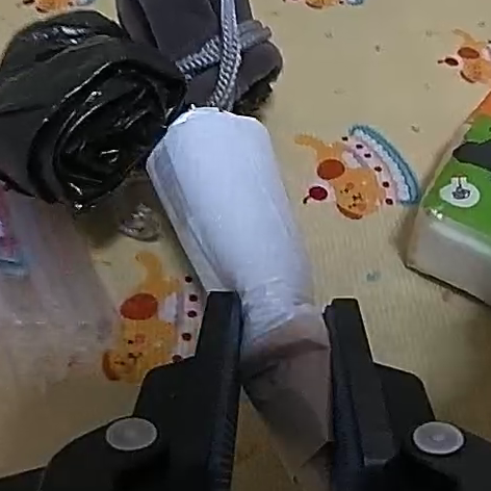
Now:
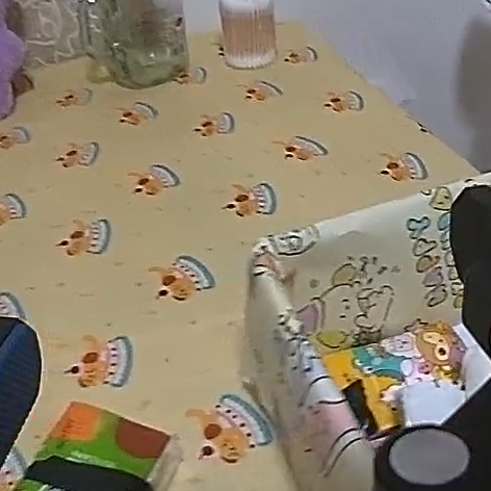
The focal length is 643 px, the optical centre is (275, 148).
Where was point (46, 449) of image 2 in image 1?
[476, 130]
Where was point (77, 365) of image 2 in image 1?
[453, 57]
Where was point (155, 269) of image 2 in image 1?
out of view
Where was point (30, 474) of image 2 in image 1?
[465, 158]
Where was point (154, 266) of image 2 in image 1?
out of view
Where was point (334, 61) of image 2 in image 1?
out of view
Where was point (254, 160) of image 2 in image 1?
out of view
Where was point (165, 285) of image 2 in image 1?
out of view
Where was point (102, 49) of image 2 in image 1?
out of view
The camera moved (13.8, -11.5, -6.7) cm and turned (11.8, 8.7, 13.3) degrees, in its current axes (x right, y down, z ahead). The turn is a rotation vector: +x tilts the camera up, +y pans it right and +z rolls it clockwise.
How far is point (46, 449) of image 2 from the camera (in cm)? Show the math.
Same point in image 1: (476, 130)
Lens distortion: too large to triangulate
Depth ≈ 25.5 cm
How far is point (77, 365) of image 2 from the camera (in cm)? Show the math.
Same point in image 1: (453, 57)
Lens distortion: too large to triangulate
Depth ≈ 32.7 cm
